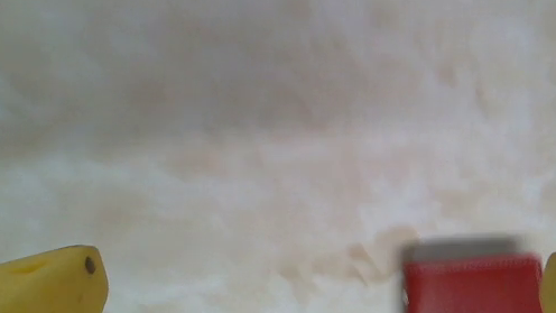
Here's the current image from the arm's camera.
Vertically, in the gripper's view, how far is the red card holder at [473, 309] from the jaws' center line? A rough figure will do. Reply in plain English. Relative to where the jaws point in the wrist view, the red card holder at [473, 309] is 11 cm down.
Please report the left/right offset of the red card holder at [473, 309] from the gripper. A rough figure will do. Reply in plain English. The left/right gap between the gripper fingers and the red card holder at [473, 309] measures 8 cm right.
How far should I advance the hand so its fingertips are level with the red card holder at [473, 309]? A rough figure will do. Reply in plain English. For the fingertips to be even with the red card holder at [473, 309], the arm must advance 8 cm.
